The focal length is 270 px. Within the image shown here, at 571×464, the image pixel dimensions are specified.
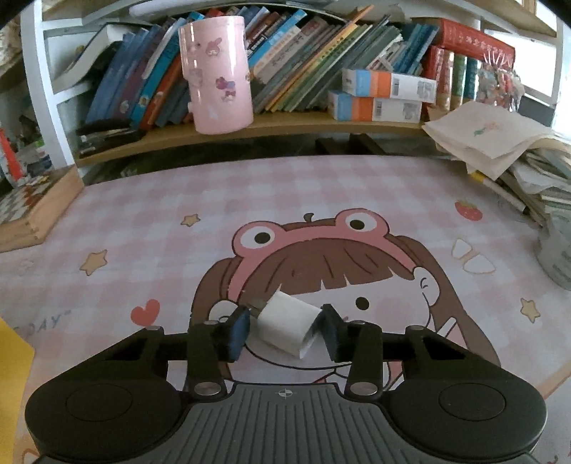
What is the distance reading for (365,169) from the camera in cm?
31.9

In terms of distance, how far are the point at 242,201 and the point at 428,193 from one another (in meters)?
0.21

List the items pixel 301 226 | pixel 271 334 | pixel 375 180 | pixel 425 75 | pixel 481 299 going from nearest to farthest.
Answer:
pixel 271 334, pixel 481 299, pixel 301 226, pixel 375 180, pixel 425 75

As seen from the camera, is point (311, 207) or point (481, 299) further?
point (311, 207)

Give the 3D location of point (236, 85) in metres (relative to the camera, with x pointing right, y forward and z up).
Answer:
(-0.065, 0.293, 0.206)

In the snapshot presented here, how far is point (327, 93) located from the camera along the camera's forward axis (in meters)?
0.37

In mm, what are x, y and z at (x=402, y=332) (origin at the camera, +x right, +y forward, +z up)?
(74, 156, -56)

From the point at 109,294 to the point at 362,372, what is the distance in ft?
0.68

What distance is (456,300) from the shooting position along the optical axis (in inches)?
6.68

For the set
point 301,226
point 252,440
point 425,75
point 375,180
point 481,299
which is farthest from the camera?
point 425,75

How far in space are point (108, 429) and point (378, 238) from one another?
22.4 centimetres

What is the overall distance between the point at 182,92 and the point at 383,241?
36.7 centimetres

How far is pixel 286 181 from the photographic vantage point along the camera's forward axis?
0.978 ft

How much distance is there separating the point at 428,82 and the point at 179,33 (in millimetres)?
362

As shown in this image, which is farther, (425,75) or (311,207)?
(425,75)

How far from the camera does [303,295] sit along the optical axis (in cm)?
18.2

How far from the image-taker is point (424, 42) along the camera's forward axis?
11.99 inches

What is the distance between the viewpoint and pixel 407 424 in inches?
1.78

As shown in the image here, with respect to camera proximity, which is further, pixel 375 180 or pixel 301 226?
pixel 375 180

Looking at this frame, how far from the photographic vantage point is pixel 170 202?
279 mm

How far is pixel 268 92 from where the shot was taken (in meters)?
0.37

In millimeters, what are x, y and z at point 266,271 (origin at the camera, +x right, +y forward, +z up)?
(-16, 200, -19)

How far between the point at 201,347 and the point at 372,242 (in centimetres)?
17.7
